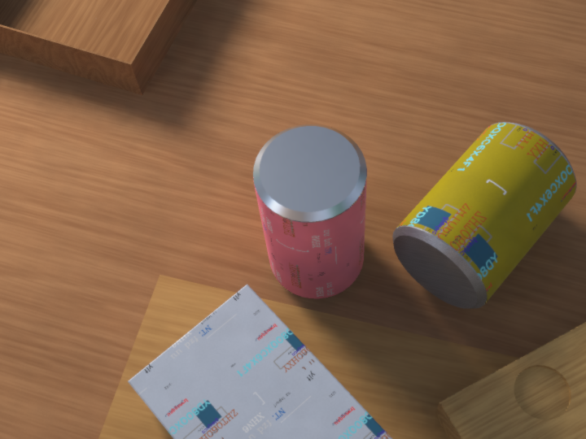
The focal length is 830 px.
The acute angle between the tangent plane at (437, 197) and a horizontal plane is 42 deg.
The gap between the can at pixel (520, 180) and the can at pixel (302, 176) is 1.8 centimeters.
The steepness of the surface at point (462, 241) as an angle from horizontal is 13 deg.
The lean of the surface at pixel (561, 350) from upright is 90 deg.
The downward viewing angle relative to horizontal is 62 deg.
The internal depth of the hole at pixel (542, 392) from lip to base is 0.4 centimeters.
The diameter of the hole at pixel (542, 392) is 3.4 centimeters.
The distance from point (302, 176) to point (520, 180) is 14.5 centimeters.
